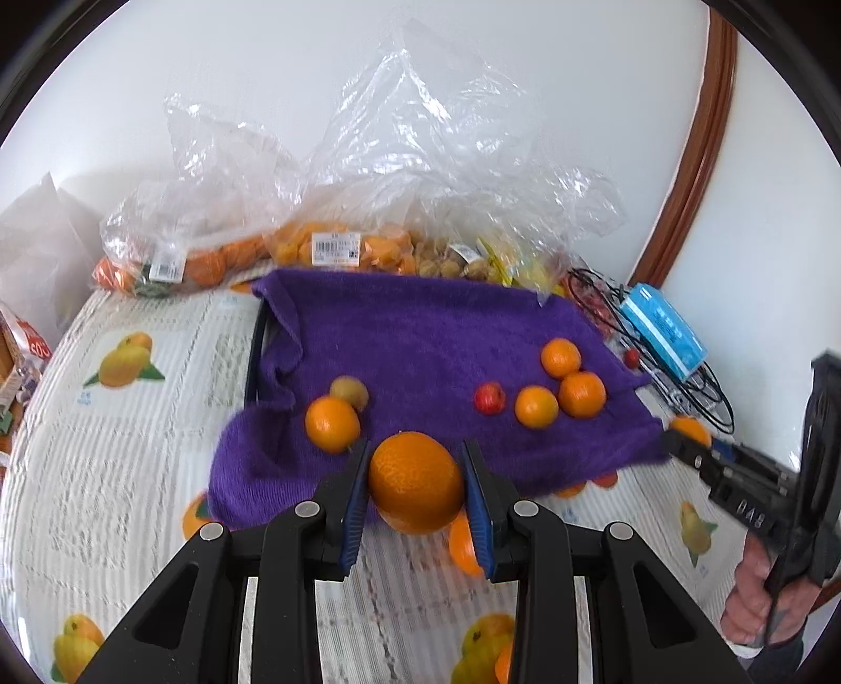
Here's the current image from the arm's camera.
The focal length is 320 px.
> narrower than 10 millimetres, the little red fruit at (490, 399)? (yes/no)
No
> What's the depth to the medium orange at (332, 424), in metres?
Estimated at 0.18 metres.
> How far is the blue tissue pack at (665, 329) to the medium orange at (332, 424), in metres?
About 0.46 metres apart.
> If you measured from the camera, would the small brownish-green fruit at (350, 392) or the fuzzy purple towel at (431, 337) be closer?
That's the small brownish-green fruit.
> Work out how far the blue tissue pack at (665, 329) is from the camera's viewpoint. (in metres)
The depth is 0.36 metres.
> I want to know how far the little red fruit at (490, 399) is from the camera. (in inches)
About 9 inches.
